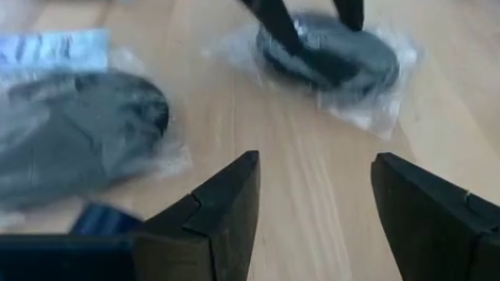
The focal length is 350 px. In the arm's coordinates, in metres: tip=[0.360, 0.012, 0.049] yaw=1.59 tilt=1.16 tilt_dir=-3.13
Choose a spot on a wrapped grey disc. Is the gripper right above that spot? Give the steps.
Wrapped grey disc: pixel (328, 55)
Where the gripper would land: (301, 252)
Error right in the image ~ 0.019 m
Error up in the image ~ 0.116 m
Image right, in the arm's axes = (cos(yaw), sin(yaw)) = (cos(1.59), sin(1.59)) = (-0.019, 1.000)
Image up, in the arm's axes = (-sin(yaw), cos(yaw)) = (-1.000, -0.019)
Move = error right * image right + error up * image up = 0.019 * (-0.019, 1.000) + 0.116 * (-1.000, -0.019) = (-0.116, 0.017) m
New position = tip + move = (0.360, 0.012) + (-0.116, 0.017) = (0.244, 0.029) m
Distance to move = sqrt((-0.116)**2 + 0.017**2) = 0.117 m
Lined up (within 0.02 m)? 0.117 >= 0.02, so no
